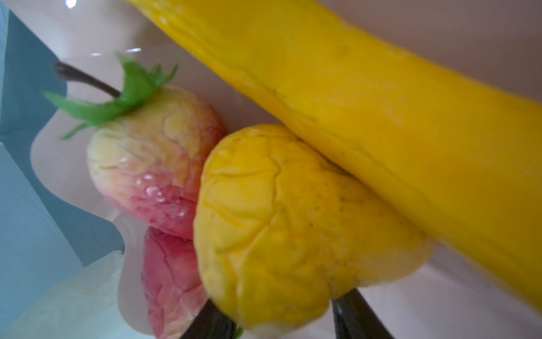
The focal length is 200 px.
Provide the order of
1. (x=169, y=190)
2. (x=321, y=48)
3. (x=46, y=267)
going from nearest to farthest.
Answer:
1. (x=321, y=48)
2. (x=169, y=190)
3. (x=46, y=267)

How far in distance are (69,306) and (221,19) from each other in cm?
34.9

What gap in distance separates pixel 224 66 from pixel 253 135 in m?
0.020

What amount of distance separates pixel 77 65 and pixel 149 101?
33 mm

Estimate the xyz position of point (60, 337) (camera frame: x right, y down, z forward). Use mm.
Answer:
(-205, 154, 212)

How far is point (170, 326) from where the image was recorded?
96mm

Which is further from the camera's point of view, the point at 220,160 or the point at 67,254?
the point at 67,254

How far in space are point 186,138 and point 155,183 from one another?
1.8 cm

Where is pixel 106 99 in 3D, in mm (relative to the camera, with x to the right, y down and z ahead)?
(-66, -27, 85)

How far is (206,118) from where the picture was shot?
3.06 inches

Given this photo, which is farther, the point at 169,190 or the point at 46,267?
the point at 46,267

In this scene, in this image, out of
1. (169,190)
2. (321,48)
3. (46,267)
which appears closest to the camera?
(321,48)

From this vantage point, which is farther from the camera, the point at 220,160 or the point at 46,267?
the point at 46,267

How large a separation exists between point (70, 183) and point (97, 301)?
0.222 metres

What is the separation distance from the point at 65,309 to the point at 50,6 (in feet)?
1.021

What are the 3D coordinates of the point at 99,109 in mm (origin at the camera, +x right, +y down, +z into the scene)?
(-55, -18, 67)

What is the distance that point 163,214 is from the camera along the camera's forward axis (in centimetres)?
7.8

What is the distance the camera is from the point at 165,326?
0.096 metres

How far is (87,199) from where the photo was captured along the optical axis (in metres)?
0.122

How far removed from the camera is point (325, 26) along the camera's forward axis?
0.174 ft

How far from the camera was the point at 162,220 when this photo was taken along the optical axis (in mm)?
80

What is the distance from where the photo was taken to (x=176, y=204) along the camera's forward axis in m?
0.077

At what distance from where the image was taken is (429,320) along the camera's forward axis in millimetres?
80
